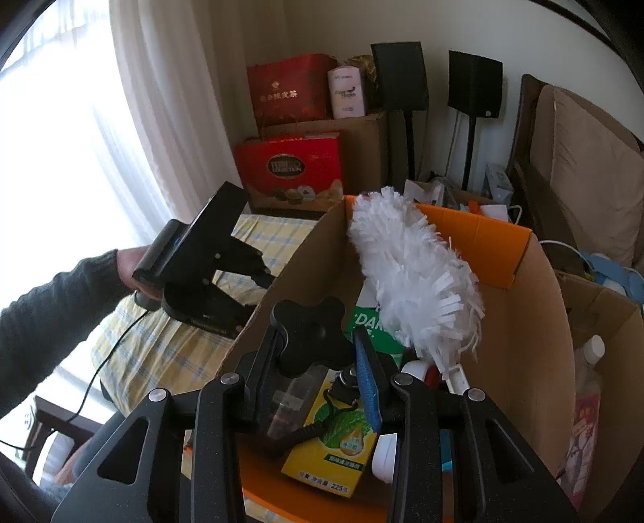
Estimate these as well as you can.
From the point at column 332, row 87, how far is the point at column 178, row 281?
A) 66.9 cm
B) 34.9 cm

A)

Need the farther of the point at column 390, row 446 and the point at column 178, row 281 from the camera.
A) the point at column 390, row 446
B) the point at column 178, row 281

B)

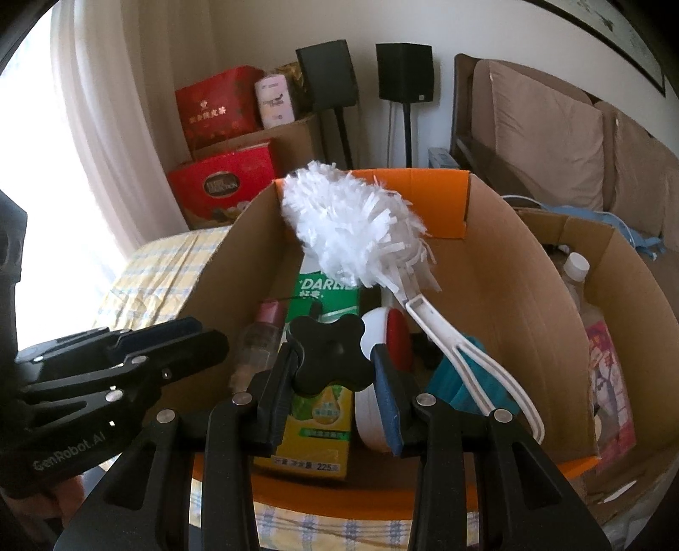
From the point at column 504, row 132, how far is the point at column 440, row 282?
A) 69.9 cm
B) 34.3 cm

A)

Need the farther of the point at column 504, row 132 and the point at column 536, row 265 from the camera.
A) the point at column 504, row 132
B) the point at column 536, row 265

A)

